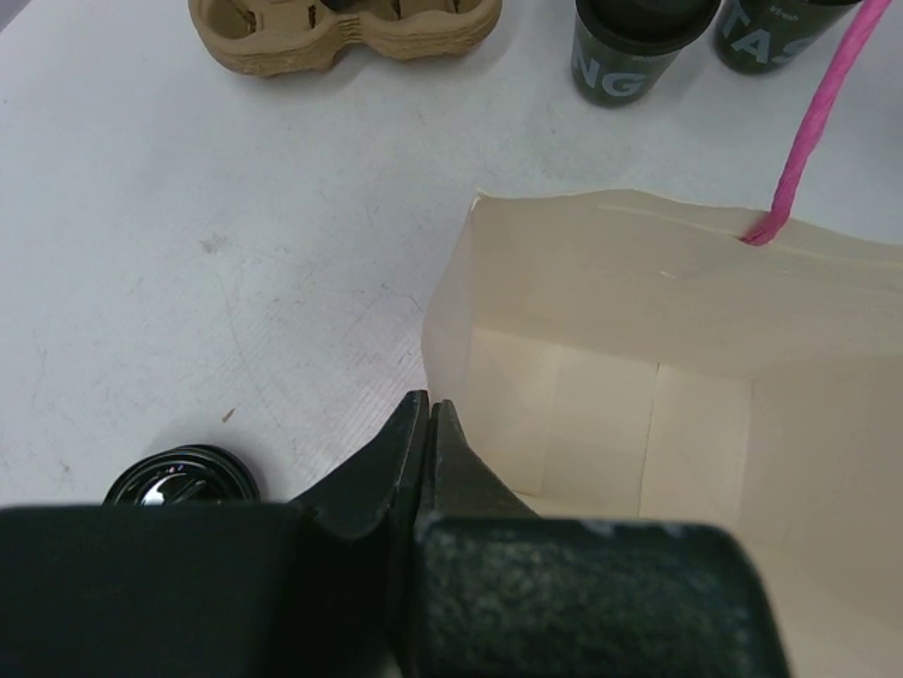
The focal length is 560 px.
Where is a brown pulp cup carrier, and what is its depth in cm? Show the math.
Position in the image: (264, 38)
Opposite edges: (201, 38), (484, 38)
Apparent span = 484 - 201 = 283 px
Real span ~ 19.1 cm
Distance = focal length * real span / apparent span = 560 * 19.1 / 283 = 37.8 cm
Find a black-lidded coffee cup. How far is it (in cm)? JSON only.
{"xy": [628, 41], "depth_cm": 33.0}
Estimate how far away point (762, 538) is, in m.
0.36
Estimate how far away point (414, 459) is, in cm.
9.8
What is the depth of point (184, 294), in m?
0.41
